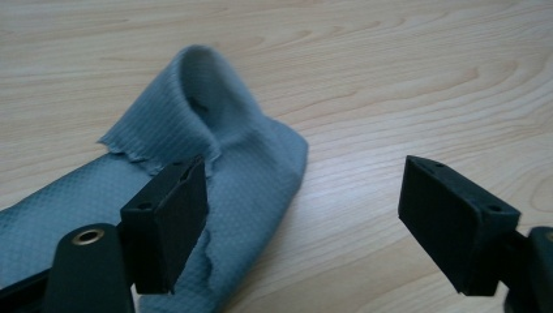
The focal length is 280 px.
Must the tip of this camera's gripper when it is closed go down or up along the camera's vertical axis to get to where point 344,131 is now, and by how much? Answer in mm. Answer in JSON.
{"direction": "up", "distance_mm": 26}

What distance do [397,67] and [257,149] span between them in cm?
18.5

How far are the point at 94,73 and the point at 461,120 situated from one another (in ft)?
0.96

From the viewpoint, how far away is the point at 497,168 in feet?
0.65

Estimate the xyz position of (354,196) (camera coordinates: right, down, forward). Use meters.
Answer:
(0.048, 0.024, 0.175)

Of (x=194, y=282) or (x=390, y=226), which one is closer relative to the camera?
(x=194, y=282)

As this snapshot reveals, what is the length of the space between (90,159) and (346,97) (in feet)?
0.62

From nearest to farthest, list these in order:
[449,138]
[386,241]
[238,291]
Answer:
[238,291], [386,241], [449,138]

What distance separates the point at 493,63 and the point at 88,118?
1.183 ft

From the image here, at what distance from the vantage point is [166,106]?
14.5 centimetres

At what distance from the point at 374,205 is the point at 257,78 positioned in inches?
5.35

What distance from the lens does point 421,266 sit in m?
0.15

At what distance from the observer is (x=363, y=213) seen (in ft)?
0.55

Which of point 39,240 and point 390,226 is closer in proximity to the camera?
point 39,240

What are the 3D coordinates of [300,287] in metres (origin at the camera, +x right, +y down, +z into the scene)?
(0.012, 0.065, 0.141)

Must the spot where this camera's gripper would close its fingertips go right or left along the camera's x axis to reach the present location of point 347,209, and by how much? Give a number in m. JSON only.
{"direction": "right", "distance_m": 0.033}

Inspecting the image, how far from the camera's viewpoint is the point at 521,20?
337mm

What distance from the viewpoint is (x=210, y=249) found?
0.386ft

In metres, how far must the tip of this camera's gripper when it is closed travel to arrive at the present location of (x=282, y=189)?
0.03

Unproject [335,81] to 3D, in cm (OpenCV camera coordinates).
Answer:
(5.0, -6.4, 24.1)

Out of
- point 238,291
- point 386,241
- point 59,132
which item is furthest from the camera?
point 59,132

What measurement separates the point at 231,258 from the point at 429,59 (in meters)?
0.26

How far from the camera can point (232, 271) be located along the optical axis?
0.418 feet

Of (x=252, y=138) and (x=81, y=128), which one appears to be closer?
(x=252, y=138)

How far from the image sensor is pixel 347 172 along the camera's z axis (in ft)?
0.61

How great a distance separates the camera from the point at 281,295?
0.454 ft

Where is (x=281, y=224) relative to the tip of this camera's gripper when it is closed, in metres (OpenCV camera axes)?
(-0.007, 0.031, 0.047)
